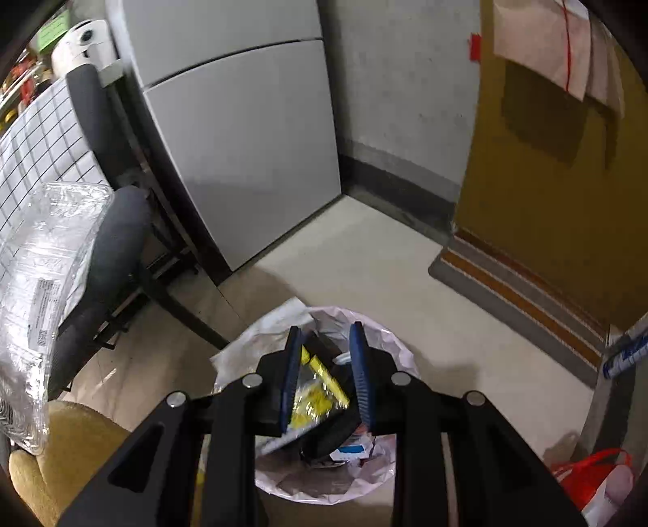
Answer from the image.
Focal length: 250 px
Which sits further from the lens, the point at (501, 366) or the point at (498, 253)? The point at (498, 253) is deeper.
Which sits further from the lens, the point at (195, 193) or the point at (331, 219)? The point at (331, 219) is deeper.
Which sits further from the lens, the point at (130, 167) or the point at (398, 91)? The point at (398, 91) is deeper.
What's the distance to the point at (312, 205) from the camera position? Estimated at 33.7 inches.
